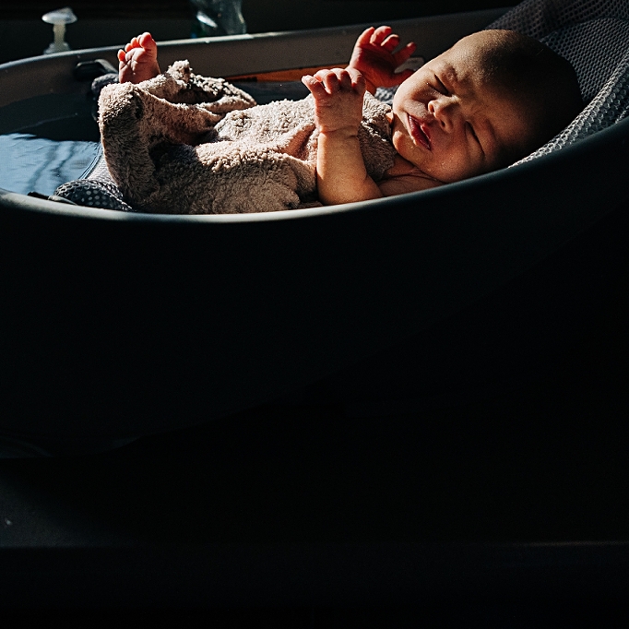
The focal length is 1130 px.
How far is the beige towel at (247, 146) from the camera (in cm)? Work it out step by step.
Opposite edges: (100, 135), (391, 135)
Real span ≈ 21.7 cm
Span in pixels = 391 - 100 = 291 px
Distance from the camera = focal length · real span / span in pixels = 1130 · 21.7 / 291 = 84.3 cm
